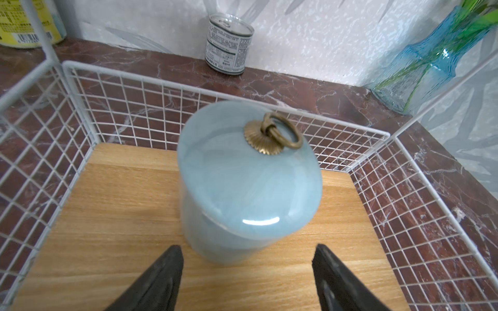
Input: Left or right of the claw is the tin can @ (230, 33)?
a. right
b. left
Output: b
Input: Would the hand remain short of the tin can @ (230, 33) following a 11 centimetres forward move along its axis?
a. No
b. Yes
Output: b
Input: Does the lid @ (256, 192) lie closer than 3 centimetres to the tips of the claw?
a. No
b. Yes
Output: a
